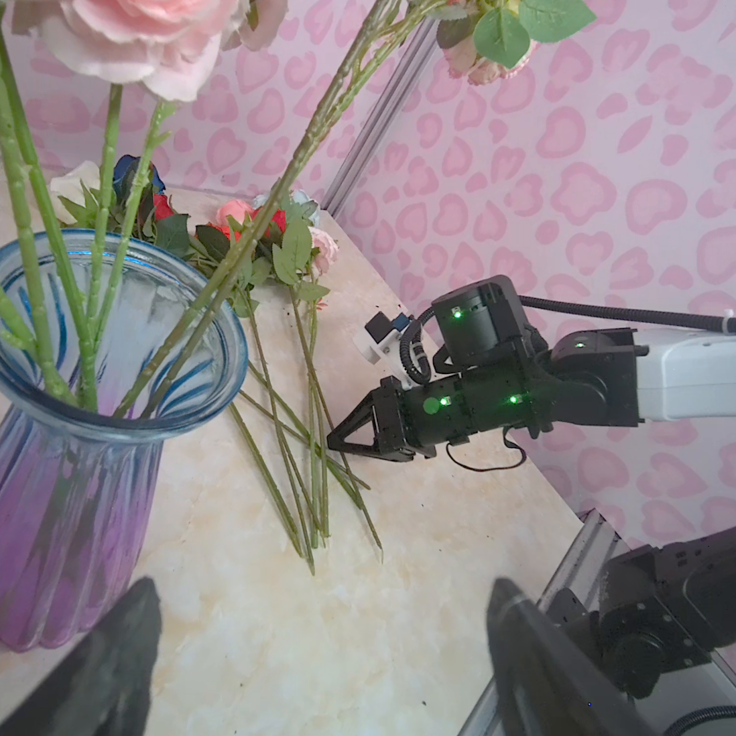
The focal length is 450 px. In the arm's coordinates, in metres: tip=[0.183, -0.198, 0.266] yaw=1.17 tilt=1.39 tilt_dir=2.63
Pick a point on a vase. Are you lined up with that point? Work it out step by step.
Vase: pixel (52, 516)
Where the gripper would land, going straight down: below the picture
Gap right in the picture ≈ -0.060 m
Gap up in the picture ≈ 0.083 m
Picture right, in the arm's axes = (cos(yaw), sin(yaw)) = (cos(1.17), sin(1.17)) = (0.390, 0.921)
Picture up, in the arm's axes = (-sin(yaw), cos(yaw)) = (-0.921, 0.390)
Move = gap right · picture right + gap up · picture up = -0.060 · (0.390, 0.921) + 0.083 · (-0.921, 0.390) = (-0.100, -0.023) m
New position = tip + move = (0.183, -0.198) + (-0.100, -0.023) = (0.083, -0.221) m
Length of the move = √((-0.100)² + (-0.023)²) = 0.103 m
Lined up (within 0.02 m)? 0.103 ≥ 0.02, so no
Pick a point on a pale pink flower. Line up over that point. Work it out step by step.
Pale pink flower: pixel (133, 10)
Where the gripper would land, going straight down: below the picture
Gap right in the picture ≈ -0.085 m
Gap up in the picture ≈ 0.102 m
Picture right, in the arm's axes = (cos(yaw), sin(yaw)) = (cos(1.17), sin(1.17)) = (0.390, 0.921)
Picture up, in the arm's axes = (-sin(yaw), cos(yaw)) = (-0.921, 0.390)
Move = gap right · picture right + gap up · picture up = -0.085 · (0.390, 0.921) + 0.102 · (-0.921, 0.390) = (-0.127, -0.039) m
New position = tip + move = (0.183, -0.198) + (-0.127, -0.039) = (0.056, -0.237) m
Length of the move = √((-0.127)² + (-0.039)²) = 0.133 m
Lined up before moving (within 0.02 m)? 0.133 ≥ 0.02, so no
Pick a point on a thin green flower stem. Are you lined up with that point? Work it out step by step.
Thin green flower stem: pixel (213, 295)
Where the gripper would land, going straight down: below the picture
Gap right in the picture ≈ -0.032 m
Gap up in the picture ≈ 0.135 m
Picture right, in the arm's axes = (cos(yaw), sin(yaw)) = (cos(1.17), sin(1.17)) = (0.390, 0.921)
Picture up, in the arm's axes = (-sin(yaw), cos(yaw)) = (-0.921, 0.390)
Move = gap right · picture right + gap up · picture up = -0.032 · (0.390, 0.921) + 0.135 · (-0.921, 0.390) = (-0.137, 0.023) m
New position = tip + move = (0.183, -0.198) + (-0.137, 0.023) = (0.046, -0.175) m
Length of the move = √((-0.137)² + 0.023²) = 0.139 m
Lined up (within 0.02 m)? 0.139 ≥ 0.02, so no
